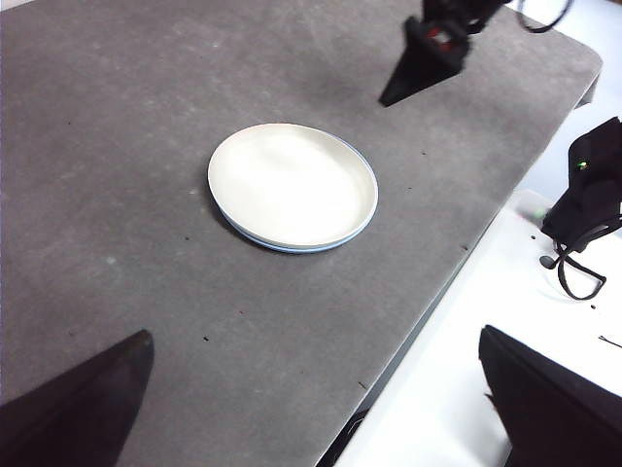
1. How far into the scene is the plates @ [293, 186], counting from the camera?
About 548 mm
2. Where's the plates relative to the claw, left or right?
Left
